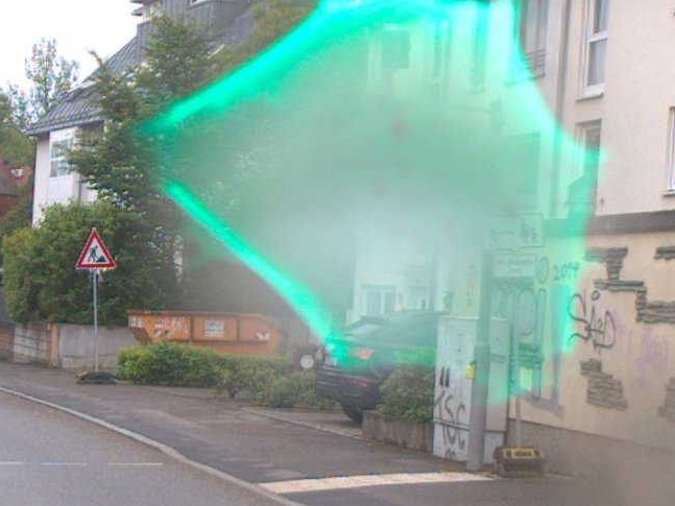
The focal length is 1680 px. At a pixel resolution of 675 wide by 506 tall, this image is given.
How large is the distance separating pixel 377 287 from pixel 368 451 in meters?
20.6

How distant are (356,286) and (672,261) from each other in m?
26.2

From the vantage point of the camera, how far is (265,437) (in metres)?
20.7

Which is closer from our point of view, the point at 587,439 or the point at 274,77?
the point at 587,439

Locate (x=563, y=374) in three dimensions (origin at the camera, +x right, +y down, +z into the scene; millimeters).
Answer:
(2127, 1089, 16039)

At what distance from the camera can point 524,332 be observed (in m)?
17.1

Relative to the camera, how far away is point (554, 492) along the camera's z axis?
14.0m

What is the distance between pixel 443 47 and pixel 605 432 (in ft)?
71.8

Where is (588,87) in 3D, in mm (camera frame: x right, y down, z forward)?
(4440, -2798, 30418)

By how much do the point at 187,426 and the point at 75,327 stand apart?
1859 centimetres

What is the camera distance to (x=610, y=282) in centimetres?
1525

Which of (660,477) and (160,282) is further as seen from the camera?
(160,282)

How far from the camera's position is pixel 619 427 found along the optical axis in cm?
1494

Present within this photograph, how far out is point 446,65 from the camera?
36203mm

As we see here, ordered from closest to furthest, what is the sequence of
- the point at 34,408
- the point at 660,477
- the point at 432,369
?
the point at 660,477 → the point at 432,369 → the point at 34,408

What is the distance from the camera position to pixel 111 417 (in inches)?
926

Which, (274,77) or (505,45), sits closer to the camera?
(505,45)

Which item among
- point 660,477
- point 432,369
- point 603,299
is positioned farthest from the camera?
point 432,369

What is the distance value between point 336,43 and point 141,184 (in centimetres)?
975

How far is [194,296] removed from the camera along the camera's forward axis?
44.5m

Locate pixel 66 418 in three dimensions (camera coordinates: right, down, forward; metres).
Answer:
(-3.86, 2.24, 23.72)

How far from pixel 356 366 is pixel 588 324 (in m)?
8.23

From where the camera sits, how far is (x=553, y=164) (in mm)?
31250
